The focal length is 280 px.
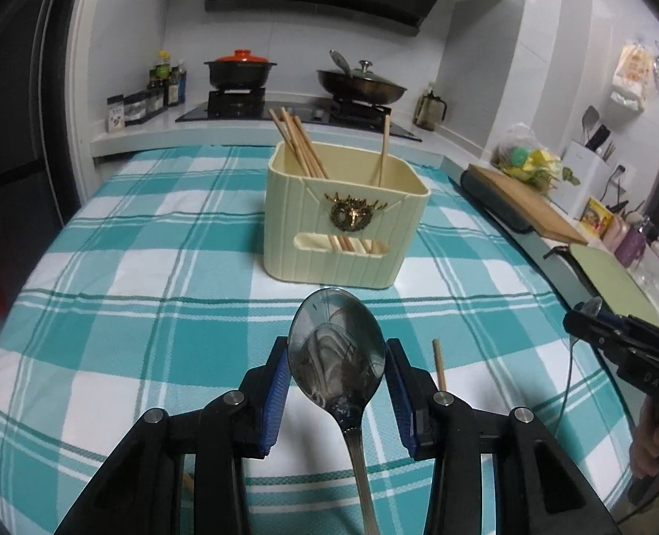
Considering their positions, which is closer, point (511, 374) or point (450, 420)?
point (450, 420)

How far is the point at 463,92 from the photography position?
0.868 m

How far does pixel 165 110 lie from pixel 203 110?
0.210 metres

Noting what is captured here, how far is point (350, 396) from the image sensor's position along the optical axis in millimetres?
96

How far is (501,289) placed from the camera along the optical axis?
0.361m

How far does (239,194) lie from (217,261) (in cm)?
17.6

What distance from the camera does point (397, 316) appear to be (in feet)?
0.958

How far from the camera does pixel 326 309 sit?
110 millimetres

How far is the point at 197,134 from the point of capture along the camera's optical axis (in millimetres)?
575

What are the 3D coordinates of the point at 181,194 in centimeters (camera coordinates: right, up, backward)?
(-25.3, 12.6, -41.5)

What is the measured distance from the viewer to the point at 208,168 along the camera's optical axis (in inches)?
20.14

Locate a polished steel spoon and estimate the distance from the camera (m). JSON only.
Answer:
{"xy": [337, 344], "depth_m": 0.103}

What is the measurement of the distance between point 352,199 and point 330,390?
0.180 metres

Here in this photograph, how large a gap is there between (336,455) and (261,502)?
0.068 m

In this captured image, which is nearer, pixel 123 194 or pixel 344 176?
pixel 344 176

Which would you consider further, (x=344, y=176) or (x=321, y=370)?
(x=344, y=176)

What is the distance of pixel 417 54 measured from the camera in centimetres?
94.4

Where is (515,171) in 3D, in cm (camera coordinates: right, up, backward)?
(60.7, 32.2, -71.9)
